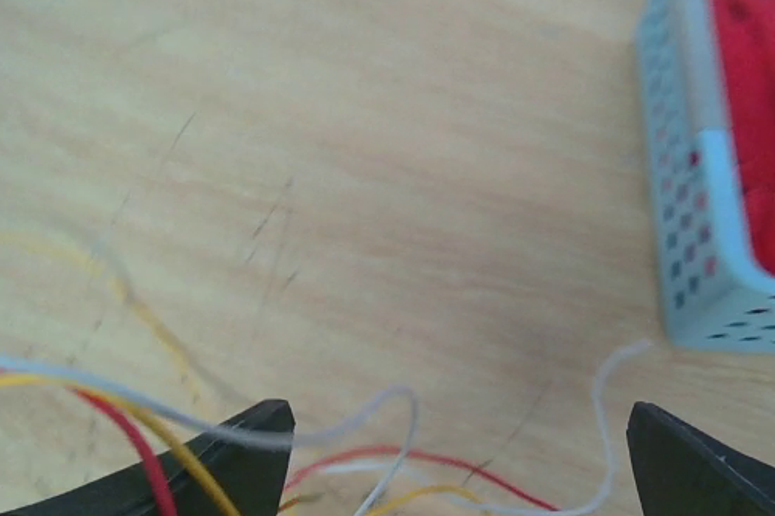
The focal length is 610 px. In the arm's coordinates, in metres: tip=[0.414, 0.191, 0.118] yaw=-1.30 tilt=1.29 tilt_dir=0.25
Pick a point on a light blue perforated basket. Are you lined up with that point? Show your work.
Light blue perforated basket: pixel (724, 304)
Spot straight below the gripper: (447, 492)
Offset right in the image ≈ 0.101 m
Offset up in the image ≈ 0.061 m
Image right, in the arm's axes = (cos(yaw), sin(yaw)) = (cos(-1.30), sin(-1.30)) = (0.267, -0.964)
Image up, in the arm's axes = (-sin(yaw), cos(yaw)) = (0.964, 0.267)
Move = offset right * image right + offset up * image up = 0.101 * (0.267, -0.964) + 0.061 * (0.964, 0.267) = (0.086, -0.081) m
New position = tip + move = (0.414, 0.191) + (0.086, -0.081) = (0.500, 0.110) m
Distance to move = sqrt(0.086^2 + (-0.081)^2) = 0.118 m
Lined up (within 0.02 m)? 0.118 >= 0.02, so no
